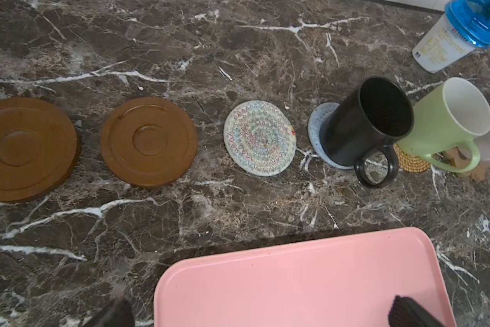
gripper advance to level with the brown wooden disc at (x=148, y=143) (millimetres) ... 233
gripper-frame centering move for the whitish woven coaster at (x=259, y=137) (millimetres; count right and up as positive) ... -3, -43
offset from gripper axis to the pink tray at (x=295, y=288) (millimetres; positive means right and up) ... 42, -181
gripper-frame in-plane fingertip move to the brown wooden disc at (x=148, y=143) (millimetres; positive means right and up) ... -138, -32
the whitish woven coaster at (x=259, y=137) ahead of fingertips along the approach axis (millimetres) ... 279
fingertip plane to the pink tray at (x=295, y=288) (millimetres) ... 159
